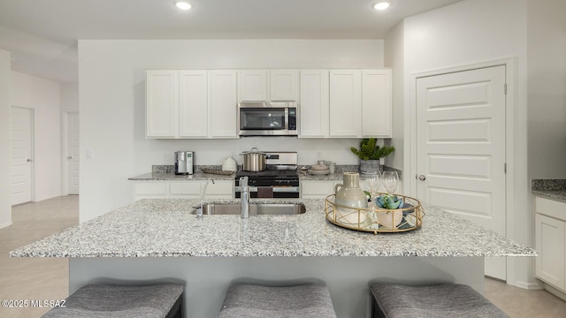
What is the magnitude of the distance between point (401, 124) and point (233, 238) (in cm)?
269

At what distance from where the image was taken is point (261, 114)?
3484mm

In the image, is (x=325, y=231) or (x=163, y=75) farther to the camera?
(x=163, y=75)

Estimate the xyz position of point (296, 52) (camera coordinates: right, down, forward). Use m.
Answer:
(0.18, -1.43, 3.87)

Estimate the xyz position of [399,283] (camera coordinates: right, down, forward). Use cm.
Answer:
(54, 58, 133)

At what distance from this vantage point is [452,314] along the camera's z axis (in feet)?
3.41

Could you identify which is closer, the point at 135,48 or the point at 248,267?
the point at 248,267

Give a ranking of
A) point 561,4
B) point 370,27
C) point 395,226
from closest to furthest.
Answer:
point 395,226
point 561,4
point 370,27

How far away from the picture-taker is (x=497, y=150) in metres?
2.65

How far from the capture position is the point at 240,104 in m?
3.47

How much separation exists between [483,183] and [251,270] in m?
2.49

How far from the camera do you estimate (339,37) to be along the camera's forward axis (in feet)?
12.4

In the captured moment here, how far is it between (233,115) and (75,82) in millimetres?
5196

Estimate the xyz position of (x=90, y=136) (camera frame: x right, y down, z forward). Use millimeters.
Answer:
(-2594, -304, 3896)

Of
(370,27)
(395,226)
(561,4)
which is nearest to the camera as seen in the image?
(395,226)

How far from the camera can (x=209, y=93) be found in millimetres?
3545

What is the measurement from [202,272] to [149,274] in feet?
0.80

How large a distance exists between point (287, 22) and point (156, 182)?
239 centimetres

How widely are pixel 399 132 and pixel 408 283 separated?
91.7 inches

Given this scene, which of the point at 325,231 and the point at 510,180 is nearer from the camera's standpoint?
the point at 325,231

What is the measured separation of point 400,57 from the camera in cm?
332

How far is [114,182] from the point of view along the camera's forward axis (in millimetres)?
3916

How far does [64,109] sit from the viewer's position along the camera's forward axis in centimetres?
667
